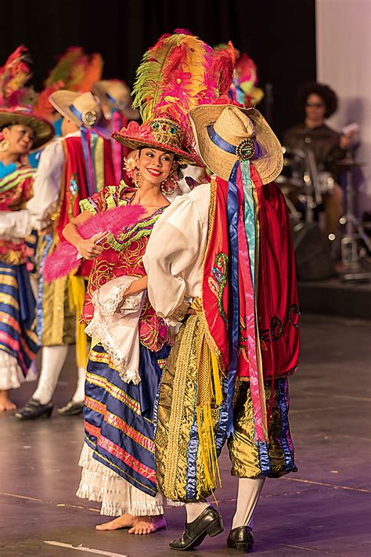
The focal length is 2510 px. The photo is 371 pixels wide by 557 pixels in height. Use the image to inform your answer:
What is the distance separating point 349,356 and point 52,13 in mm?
8335

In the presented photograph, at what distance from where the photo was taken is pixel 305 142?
2249cm

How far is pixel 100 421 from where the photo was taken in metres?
8.46

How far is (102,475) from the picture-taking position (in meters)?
8.36

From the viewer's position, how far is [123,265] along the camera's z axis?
847 centimetres

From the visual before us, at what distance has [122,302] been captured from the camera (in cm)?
833

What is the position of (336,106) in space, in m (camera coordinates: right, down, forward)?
(1.41, -1.60, 23.41)

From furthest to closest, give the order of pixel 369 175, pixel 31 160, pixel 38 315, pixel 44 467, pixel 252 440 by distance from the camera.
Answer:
1. pixel 369 175
2. pixel 31 160
3. pixel 38 315
4. pixel 44 467
5. pixel 252 440

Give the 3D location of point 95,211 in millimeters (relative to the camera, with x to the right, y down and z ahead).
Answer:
(-308, -231, 8625)

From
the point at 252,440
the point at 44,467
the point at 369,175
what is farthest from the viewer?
the point at 369,175

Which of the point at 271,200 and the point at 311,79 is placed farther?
the point at 311,79

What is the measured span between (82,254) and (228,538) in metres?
1.12

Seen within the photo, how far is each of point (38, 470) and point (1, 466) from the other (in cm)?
20

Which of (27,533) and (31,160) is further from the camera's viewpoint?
(31,160)

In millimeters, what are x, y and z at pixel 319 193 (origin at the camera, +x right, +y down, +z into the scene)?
(1182, -752, 22142)

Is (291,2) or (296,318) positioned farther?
(291,2)

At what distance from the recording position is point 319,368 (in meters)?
15.1

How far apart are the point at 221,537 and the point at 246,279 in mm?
1041

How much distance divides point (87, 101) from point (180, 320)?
4919 millimetres

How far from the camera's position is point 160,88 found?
869 centimetres

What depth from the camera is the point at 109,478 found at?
8.34 m

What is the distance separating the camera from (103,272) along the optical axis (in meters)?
8.52

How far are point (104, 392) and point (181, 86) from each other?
42.5 inches
